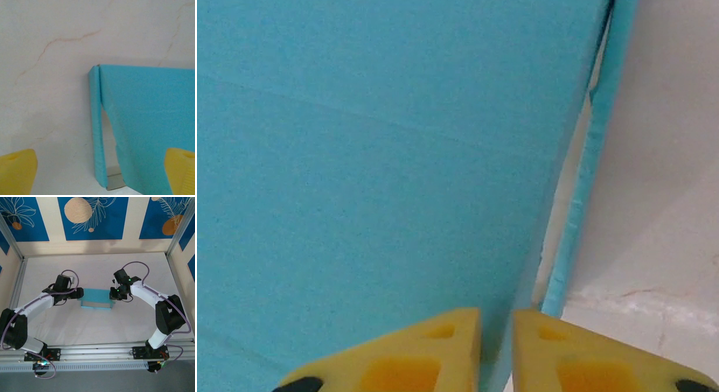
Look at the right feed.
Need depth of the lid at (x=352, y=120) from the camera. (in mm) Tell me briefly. 130 mm from the camera.
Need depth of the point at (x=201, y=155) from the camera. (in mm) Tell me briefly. 146 mm from the camera.
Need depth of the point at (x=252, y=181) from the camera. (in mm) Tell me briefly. 140 mm from the camera.
